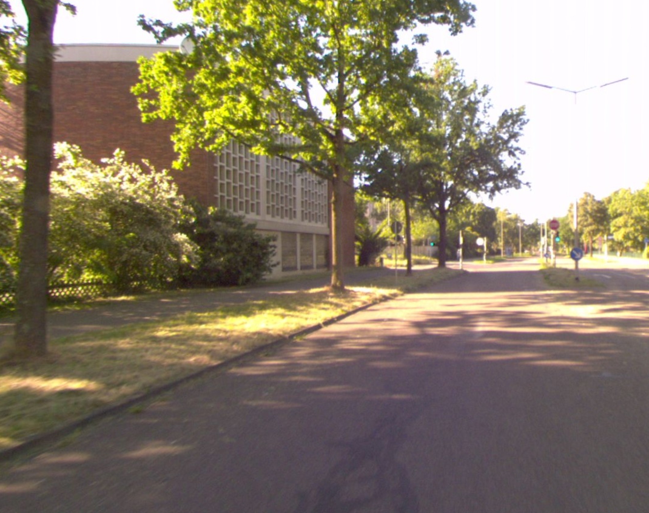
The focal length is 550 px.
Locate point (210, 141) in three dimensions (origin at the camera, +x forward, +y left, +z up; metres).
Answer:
(22.91, 3.85, 4.32)

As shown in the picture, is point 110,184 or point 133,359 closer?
point 133,359

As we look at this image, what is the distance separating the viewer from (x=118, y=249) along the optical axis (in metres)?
20.0

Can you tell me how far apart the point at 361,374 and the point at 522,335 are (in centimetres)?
384

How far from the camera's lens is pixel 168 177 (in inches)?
898

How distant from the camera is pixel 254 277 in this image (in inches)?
1013

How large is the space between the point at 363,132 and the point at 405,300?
661cm

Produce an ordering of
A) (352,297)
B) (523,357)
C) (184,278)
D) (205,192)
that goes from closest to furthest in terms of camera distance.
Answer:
(523,357) < (352,297) < (184,278) < (205,192)

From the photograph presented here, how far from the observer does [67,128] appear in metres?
27.5

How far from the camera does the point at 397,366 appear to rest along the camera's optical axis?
27.1 feet

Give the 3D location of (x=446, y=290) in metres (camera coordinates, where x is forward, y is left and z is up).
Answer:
(23.33, -5.36, -1.46)

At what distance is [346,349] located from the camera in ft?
33.3

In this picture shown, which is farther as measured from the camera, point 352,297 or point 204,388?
point 352,297

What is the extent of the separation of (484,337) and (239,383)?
4608mm

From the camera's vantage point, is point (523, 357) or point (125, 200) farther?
point (125, 200)

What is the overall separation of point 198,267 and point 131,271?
8.56 ft

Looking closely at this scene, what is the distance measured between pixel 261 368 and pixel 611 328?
6708mm

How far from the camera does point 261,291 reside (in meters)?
23.7

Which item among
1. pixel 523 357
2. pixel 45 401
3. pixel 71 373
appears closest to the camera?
pixel 45 401

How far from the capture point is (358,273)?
37.5 m

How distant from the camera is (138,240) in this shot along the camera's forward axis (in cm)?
2059

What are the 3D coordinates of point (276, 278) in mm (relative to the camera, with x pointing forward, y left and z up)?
(32354, 2103, -1241)

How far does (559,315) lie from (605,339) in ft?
13.4
